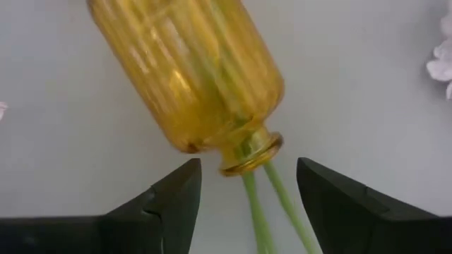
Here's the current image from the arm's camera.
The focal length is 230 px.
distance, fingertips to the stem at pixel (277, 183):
45 millimeters
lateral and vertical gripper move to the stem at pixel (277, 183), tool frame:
21 millimeters to the right and 28 millimeters down
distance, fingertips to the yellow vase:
62 millimeters
